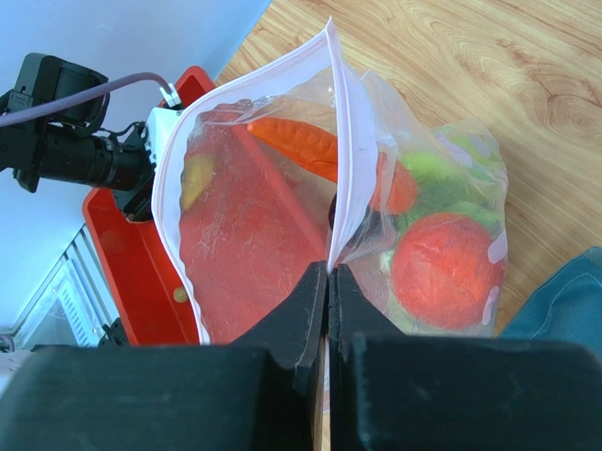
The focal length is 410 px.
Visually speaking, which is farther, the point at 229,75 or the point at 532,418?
the point at 229,75

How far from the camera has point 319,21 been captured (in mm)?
554

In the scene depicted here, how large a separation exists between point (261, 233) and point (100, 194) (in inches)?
21.09

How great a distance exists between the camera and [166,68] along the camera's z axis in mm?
649

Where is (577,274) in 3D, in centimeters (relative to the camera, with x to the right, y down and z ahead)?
(19.9, 3.6, 27.7)

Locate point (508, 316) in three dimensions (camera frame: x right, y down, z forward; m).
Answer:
(0.198, 0.087, 0.370)

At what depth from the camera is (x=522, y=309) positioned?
0.954 feet

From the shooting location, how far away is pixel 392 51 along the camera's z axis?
48.4cm

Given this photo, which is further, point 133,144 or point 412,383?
point 133,144

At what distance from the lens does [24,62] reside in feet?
1.322

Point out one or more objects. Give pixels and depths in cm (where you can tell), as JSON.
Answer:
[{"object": "thin white zipper strip", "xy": [350, 141], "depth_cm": 14.6}, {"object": "round red-orange fruit", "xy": [444, 268]}, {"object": "orange carrot", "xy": [298, 141], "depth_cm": 18.0}]

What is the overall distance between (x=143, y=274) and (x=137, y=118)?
10.28 inches

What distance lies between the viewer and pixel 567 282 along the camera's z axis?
0.282 metres

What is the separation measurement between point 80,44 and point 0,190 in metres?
0.263

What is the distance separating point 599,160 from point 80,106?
0.499 meters

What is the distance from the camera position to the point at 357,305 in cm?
10.1

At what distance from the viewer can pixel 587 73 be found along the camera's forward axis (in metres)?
0.367

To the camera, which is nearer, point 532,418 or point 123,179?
point 532,418
